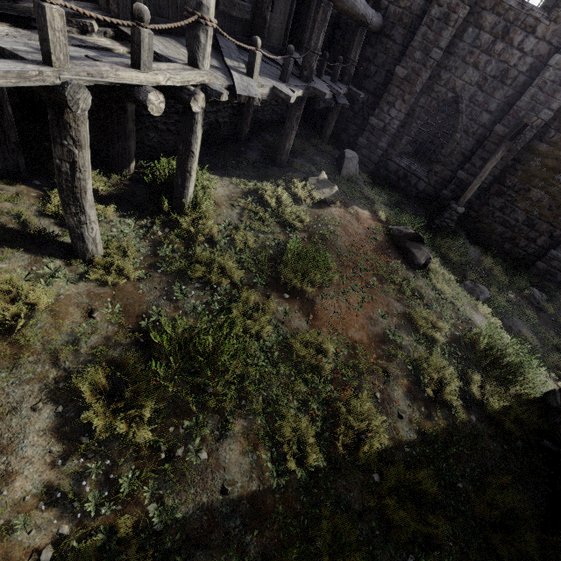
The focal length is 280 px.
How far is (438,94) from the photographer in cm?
1180

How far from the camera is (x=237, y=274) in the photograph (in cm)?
599

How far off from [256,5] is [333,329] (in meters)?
9.25

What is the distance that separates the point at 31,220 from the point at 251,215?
15.2 ft

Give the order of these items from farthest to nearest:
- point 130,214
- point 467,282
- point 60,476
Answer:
point 467,282 → point 130,214 → point 60,476

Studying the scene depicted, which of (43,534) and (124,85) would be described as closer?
(43,534)

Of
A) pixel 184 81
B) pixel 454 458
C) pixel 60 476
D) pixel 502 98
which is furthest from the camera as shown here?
pixel 502 98

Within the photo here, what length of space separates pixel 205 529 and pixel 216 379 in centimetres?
174

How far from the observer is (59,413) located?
11.9ft

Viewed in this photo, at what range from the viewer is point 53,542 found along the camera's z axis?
2.95 metres

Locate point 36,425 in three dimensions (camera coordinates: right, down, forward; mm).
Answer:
(-2995, 1780, 3441)

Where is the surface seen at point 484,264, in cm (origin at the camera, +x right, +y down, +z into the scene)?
(823, -65, 1133)

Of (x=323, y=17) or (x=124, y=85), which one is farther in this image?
(x=323, y=17)

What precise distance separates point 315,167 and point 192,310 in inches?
313

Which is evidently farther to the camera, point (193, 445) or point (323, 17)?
point (323, 17)

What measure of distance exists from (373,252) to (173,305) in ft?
18.7

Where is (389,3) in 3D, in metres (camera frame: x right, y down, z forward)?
(4.35, -11.06, 11.18)

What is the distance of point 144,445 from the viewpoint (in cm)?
375

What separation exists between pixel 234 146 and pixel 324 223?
15.5 feet

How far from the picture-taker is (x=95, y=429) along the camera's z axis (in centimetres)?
367

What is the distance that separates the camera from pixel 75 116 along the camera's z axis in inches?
144

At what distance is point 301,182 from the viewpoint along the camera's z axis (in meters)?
9.05

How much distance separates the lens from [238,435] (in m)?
4.13
